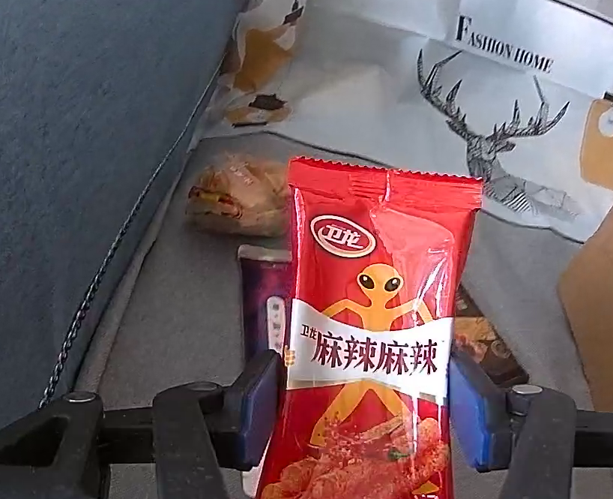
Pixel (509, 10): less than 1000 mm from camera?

yep

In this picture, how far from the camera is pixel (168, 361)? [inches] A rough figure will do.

Maybe 11 in.

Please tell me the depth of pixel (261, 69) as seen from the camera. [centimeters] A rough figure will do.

It's 52 cm away.

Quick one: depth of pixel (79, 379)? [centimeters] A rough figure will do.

The depth is 25 cm.

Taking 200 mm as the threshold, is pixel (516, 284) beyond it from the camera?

yep

